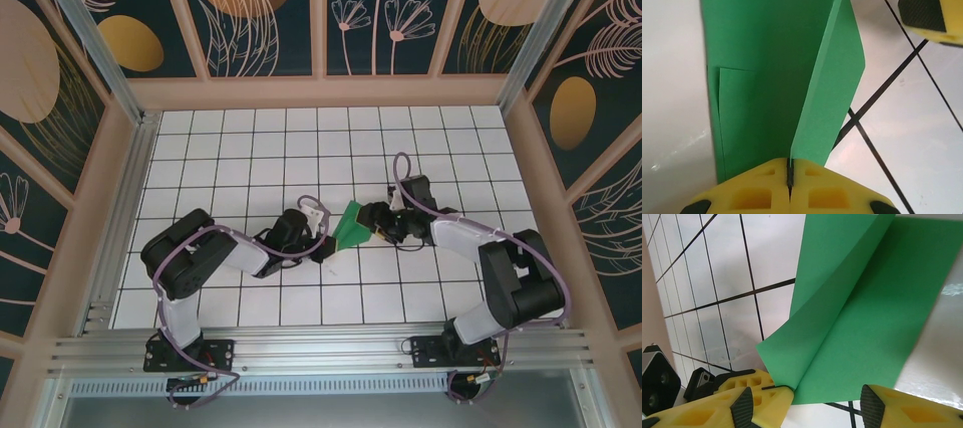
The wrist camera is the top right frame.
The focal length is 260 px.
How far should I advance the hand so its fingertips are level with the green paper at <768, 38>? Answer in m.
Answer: 0.046 m
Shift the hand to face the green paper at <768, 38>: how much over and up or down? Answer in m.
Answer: 0.010 m left, then 0.036 m up
